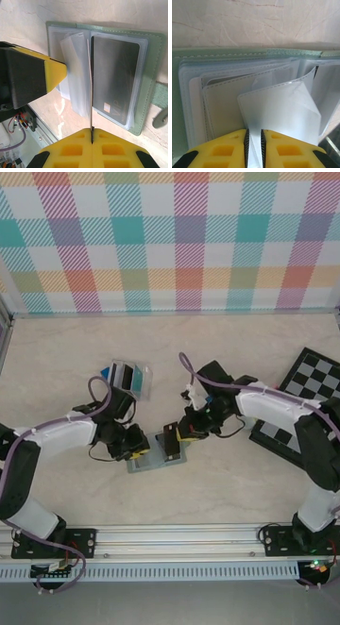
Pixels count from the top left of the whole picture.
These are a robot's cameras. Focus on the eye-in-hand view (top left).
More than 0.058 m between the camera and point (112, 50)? yes
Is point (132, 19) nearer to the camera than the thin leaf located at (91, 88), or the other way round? point (132, 19)
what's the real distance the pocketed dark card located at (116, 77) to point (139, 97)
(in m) approx. 0.029 m
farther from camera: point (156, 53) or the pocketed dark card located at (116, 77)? the pocketed dark card located at (116, 77)
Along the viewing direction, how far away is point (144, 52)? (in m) approx. 0.106 m
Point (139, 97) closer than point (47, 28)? yes
